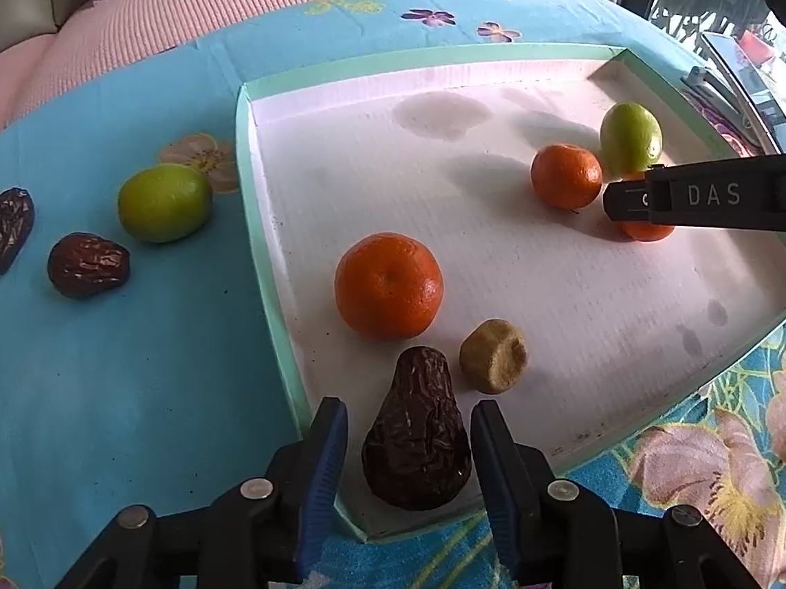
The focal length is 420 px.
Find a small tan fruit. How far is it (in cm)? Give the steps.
Pixel: (494, 354)
Endpoints: (468, 383), (520, 331)
Apparent size = √((520 - 468)² + (383 - 331)²) = 74 px
Physical size ≈ 2.6 cm
Distance = focal length · physical size / apparent size = 420 · 2.6 / 74 = 14.8 cm
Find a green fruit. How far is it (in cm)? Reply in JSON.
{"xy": [163, 203], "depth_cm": 17.1}
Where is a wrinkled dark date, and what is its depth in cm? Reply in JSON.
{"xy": [419, 447], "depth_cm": 11.3}
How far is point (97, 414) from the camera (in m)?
0.140
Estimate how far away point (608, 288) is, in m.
0.182
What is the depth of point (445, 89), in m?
0.252
